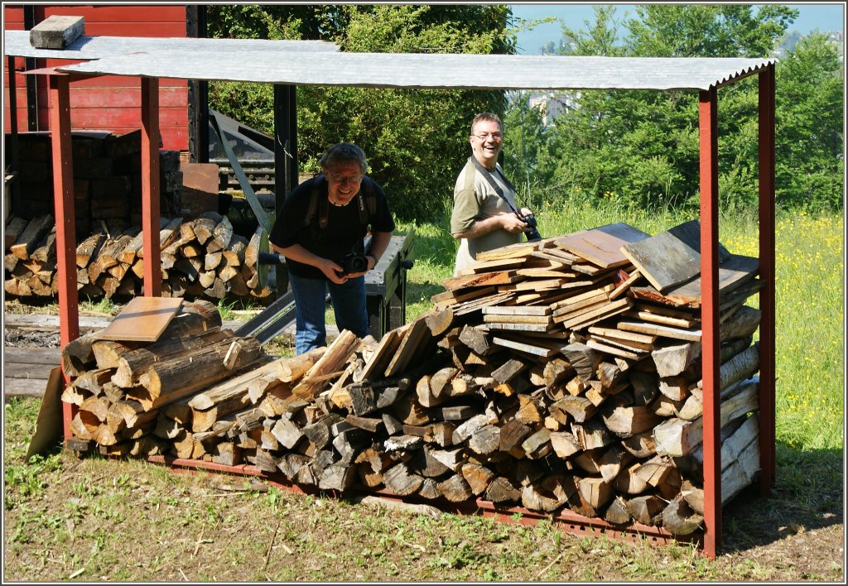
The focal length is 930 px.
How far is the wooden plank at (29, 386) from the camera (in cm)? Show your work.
Endpoints: (4, 385), (47, 384)
Actual span ≈ 32.9 cm
Span in the image = √((47 - 4)² + (385 - 384)²) = 43 px
Distance = focal length · actual span / span in the image = 930 · 32.9 / 43 = 711.6 cm
